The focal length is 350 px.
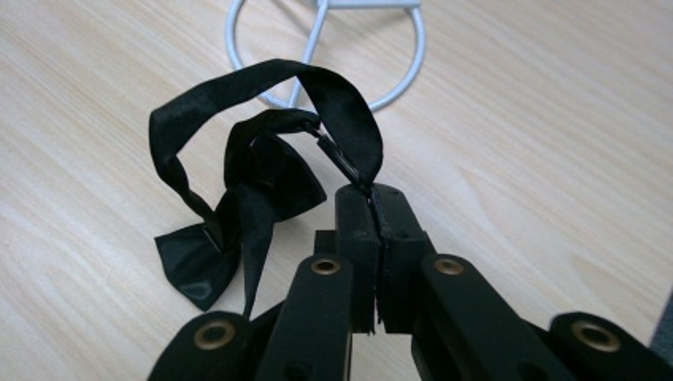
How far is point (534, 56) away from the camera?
247 millimetres

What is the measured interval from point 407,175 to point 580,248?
114 millimetres

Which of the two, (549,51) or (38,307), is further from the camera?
(549,51)

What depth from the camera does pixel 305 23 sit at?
0.790 feet

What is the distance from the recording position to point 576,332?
0.181ft

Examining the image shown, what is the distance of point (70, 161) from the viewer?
20.4cm

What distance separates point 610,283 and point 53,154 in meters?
0.341

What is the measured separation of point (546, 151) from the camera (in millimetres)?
226

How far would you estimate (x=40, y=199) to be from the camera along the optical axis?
197 millimetres

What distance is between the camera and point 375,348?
185 mm

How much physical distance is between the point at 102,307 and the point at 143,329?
0.026m

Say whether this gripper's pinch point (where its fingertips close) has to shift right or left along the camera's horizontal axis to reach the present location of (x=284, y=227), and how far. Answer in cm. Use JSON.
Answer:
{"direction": "left", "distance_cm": 3.8}

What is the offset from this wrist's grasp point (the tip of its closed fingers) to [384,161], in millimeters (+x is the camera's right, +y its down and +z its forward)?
(22, -25, 104)

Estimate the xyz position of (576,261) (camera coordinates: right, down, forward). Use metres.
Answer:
(0.145, 0.043, 0.206)

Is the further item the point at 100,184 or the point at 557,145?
the point at 557,145

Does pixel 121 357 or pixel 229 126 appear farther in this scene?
pixel 229 126

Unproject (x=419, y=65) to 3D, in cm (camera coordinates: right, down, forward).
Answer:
(5.8, -8.5, 23.6)

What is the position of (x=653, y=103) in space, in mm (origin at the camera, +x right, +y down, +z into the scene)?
(223, -61, 241)

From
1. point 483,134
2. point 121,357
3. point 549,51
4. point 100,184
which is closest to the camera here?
point 121,357

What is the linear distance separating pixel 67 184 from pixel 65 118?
0.044 metres

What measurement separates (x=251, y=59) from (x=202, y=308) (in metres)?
0.158

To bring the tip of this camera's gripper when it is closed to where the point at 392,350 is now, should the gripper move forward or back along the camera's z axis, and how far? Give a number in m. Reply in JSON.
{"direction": "forward", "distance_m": 0.073}

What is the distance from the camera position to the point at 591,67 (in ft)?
0.810

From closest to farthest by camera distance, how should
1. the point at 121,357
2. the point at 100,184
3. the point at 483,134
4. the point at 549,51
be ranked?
the point at 121,357
the point at 100,184
the point at 483,134
the point at 549,51

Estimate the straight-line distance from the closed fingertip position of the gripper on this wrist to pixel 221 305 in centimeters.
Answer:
11.7

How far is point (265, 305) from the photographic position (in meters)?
0.188

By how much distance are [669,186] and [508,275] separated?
13.0 centimetres
